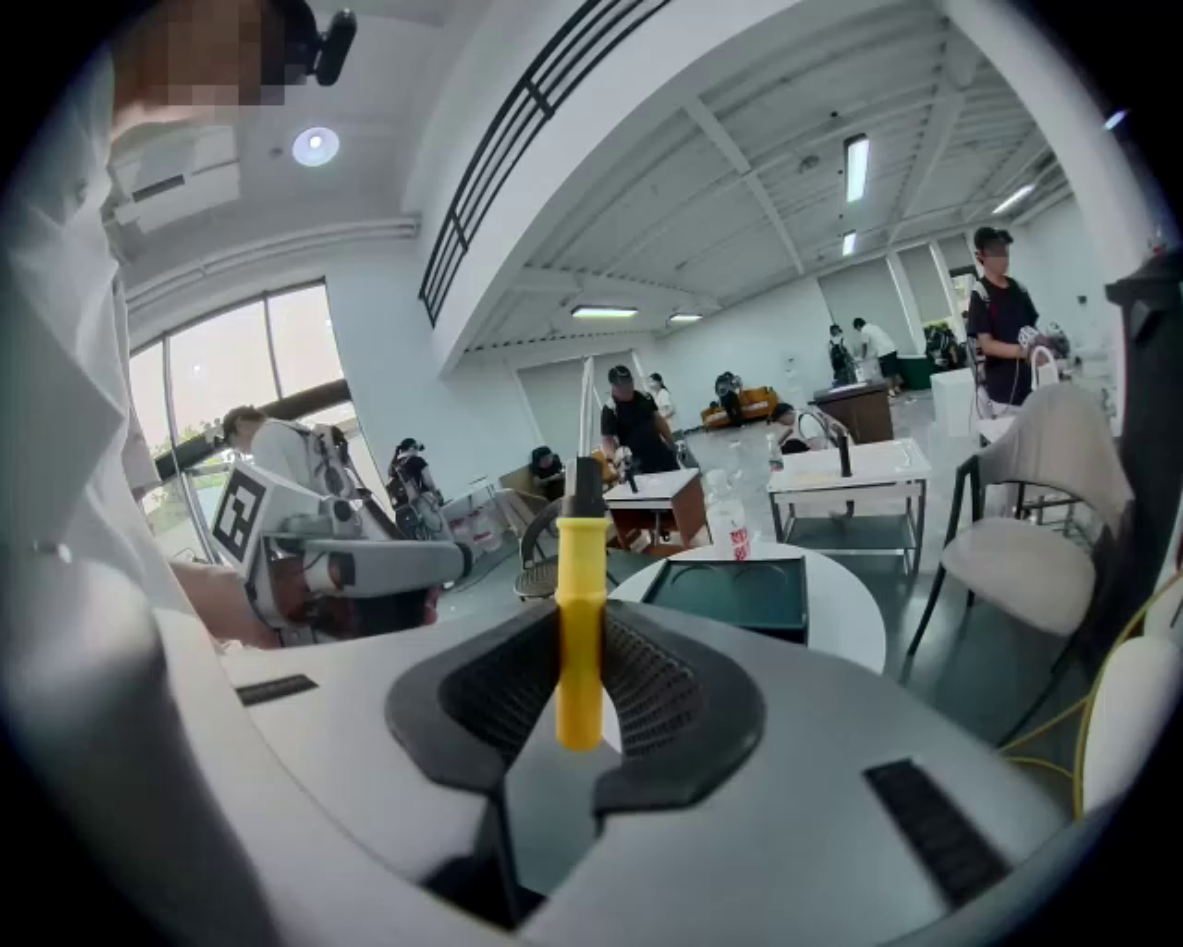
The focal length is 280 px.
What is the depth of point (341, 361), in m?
2.715
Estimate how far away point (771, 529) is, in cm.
205.6
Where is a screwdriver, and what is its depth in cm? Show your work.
Location: (579, 589)
Edge pixels: (558, 604), (603, 605)
Size in the image = √((603 − 558)² + (605 − 604)²) = 45 px
Real size ≈ 1.7 cm
Distance = focal length × real size ÷ size in the image = 280 × 1.7 ÷ 45 = 10.6 cm
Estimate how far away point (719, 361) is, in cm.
551.6
